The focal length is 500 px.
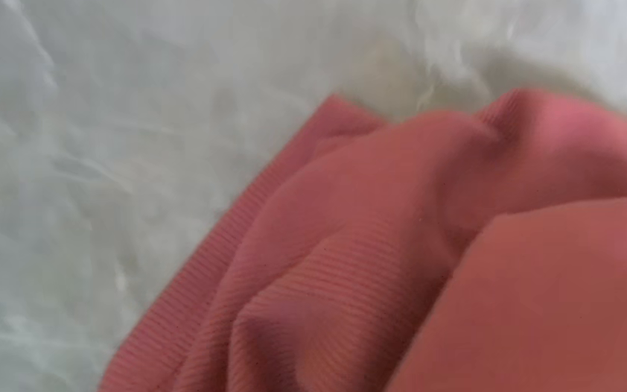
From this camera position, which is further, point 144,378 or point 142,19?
point 142,19

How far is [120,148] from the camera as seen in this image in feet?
0.526

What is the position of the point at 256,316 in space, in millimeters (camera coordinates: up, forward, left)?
(-26, 121, 12)

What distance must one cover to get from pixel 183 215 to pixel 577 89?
15.0 cm

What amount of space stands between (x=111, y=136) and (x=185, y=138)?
0.060 ft

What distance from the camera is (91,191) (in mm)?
157

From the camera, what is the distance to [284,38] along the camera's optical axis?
0.174 meters

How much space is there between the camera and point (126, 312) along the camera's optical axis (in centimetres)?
15.0

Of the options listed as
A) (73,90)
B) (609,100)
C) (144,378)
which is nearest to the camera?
(144,378)

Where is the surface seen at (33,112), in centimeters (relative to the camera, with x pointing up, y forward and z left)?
(1.9, 16.0, 7.1)

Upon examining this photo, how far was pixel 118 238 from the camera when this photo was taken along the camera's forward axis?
0.155 m

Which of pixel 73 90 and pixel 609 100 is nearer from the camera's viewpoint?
pixel 73 90

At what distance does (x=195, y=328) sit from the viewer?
13.9cm

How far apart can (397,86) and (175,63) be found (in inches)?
2.69

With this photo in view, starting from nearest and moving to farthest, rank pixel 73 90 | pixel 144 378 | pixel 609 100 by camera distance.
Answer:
pixel 144 378
pixel 73 90
pixel 609 100

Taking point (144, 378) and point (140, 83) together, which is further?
point (140, 83)

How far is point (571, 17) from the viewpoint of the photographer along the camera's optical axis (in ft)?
0.634

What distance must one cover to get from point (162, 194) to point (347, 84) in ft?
0.213

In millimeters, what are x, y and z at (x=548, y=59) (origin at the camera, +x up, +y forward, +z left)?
(51, 187, -93)

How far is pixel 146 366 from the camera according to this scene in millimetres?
141

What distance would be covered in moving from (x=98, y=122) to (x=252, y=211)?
47 millimetres

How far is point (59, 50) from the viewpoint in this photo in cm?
16.5

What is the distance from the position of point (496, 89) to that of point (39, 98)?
140mm
